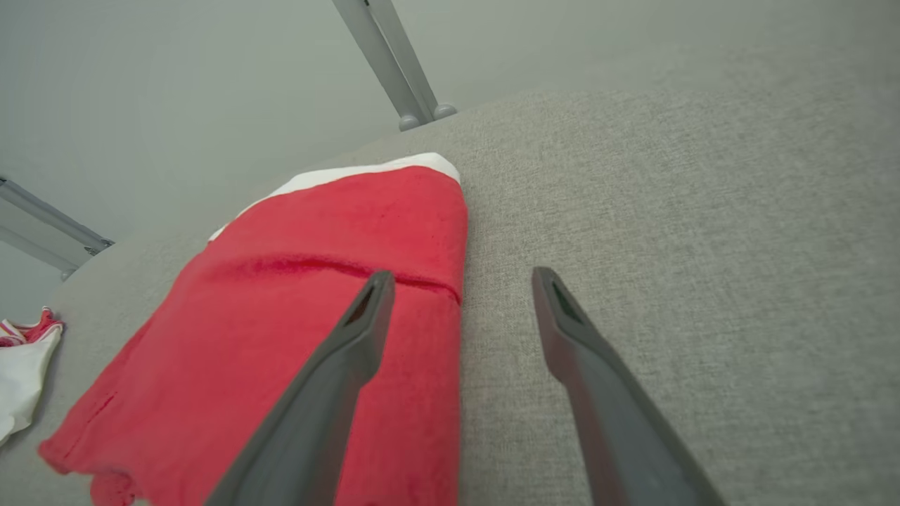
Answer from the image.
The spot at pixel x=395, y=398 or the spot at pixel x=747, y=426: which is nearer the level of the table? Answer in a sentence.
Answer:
The spot at pixel x=747, y=426 is lower.
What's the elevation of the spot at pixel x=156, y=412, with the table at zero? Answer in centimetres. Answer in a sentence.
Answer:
It's 4.9 centimetres up.
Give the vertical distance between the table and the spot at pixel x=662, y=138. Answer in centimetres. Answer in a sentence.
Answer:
Its height is 0.0 centimetres.
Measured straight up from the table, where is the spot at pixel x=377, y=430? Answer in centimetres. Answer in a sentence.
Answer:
It's 3.3 centimetres up.
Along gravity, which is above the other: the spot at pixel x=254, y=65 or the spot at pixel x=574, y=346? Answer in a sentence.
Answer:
It's the spot at pixel x=574, y=346.
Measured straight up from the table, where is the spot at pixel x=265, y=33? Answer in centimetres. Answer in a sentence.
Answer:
It's 5.7 centimetres up.
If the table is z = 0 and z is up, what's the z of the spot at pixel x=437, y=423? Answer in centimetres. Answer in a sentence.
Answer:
Its height is 2.1 centimetres.
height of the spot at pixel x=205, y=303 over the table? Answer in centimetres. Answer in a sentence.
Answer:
It's 4.8 centimetres up.
